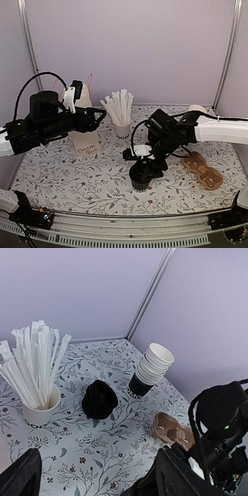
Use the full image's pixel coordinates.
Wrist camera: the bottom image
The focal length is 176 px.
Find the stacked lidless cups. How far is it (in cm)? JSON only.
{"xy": [151, 372], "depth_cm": 49.9}
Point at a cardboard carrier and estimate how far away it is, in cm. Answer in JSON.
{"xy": [172, 431], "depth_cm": 51.2}
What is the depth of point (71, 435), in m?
0.422
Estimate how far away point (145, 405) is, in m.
0.596
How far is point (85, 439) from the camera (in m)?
0.426
